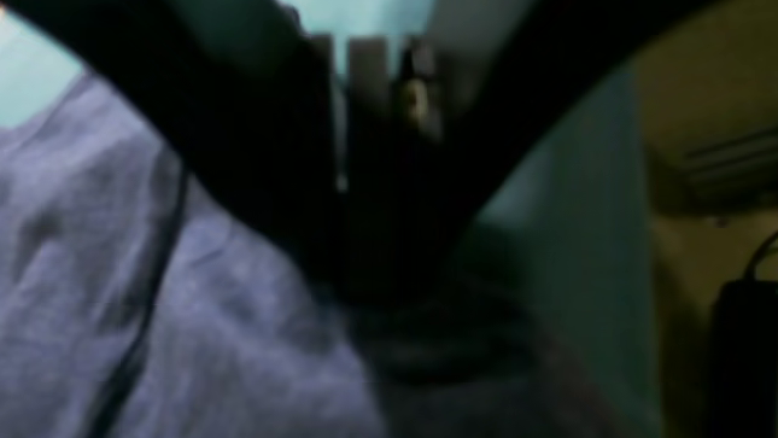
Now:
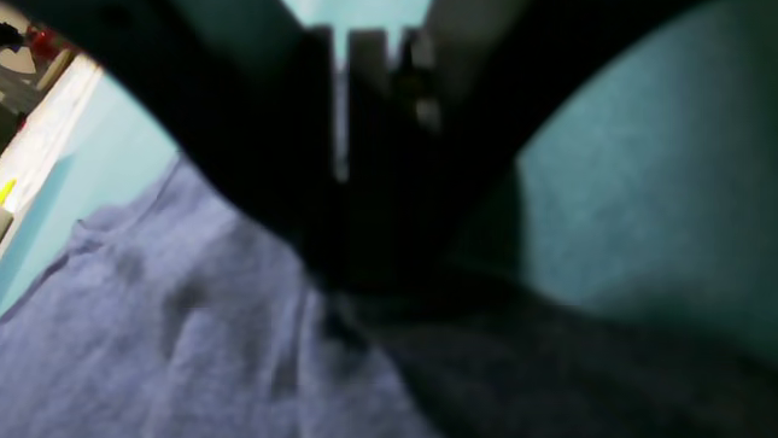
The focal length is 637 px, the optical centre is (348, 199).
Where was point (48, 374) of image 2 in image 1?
out of view
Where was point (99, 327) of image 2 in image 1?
out of view
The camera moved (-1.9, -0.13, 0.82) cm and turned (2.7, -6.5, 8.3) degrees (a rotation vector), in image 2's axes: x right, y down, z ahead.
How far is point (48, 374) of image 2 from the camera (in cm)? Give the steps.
In image 1: out of view, so can't triangulate
Estimated depth ~ 31.2 cm
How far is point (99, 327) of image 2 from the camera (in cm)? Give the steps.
In image 1: out of view, so can't triangulate
Estimated depth ~ 29.1 cm
